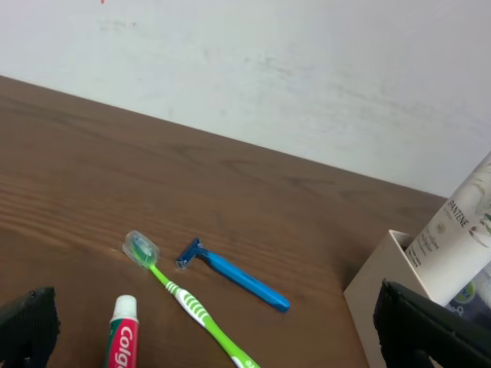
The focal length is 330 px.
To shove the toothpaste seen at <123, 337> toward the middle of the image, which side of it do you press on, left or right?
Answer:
left
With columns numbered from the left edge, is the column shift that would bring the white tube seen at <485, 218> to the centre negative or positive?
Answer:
negative
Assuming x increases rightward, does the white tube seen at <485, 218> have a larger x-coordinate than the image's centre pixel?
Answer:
yes
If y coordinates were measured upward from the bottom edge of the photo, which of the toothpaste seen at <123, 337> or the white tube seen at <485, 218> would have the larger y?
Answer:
the white tube
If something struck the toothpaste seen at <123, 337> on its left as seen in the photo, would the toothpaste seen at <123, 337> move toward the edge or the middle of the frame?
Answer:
the middle
